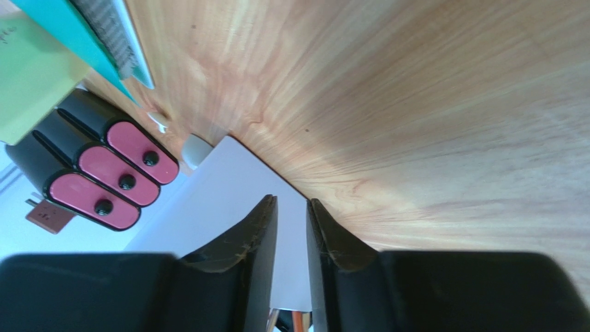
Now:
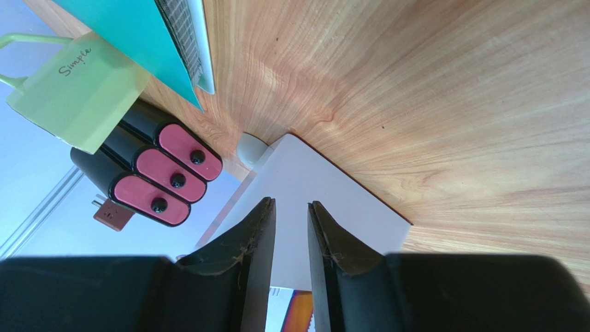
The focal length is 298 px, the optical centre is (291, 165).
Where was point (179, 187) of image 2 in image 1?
[127, 189]
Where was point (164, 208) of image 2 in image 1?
[109, 211]
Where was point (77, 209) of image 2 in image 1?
[11, 209]
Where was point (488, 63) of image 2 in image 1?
[384, 58]
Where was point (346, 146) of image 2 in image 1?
[280, 151]
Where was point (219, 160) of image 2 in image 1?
[175, 163]
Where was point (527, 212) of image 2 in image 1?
[446, 227]
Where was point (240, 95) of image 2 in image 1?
[177, 91]
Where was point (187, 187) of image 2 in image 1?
[137, 189]
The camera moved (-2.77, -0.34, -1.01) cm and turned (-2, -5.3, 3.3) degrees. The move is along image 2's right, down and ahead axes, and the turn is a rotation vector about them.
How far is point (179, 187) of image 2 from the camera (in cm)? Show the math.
Same point in image 1: (127, 189)
Lens distortion: small
With the camera's turn undone = (127, 189) rotated by (2, 5.3, -3.3) degrees = (163, 186)
Parallax in x = 163 − 179 = -16 px
Pixels from centre = 163 − 291 = -128 px
Depth = (focal length × move right − pixels from centre × move ahead) ÷ parallax = (298 × (-2.77) − (-128) × (-1.01)) ÷ (-16) = (-825.46 − 129.28) ÷ (-16) = -954.74 ÷ (-16) = 59.7 cm
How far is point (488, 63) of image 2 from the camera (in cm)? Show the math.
Same point in image 1: (384, 58)
Lens distortion: small
With the camera's turn undone = (384, 58) rotated by (2, 5.3, -3.3) degrees = (410, 36)
Parallax in x = 410 − 488 = -78 px
Pixels from centre = 410 − 291 = 119 px
Depth = (focal length × move right − pixels from centre × move ahead) ÷ parallax = (298 × (-2.77) − 119 × (-1.01)) ÷ (-78) = (-825.46 − (-120.19)) ÷ (-78) = -705.27 ÷ (-78) = 9.0 cm
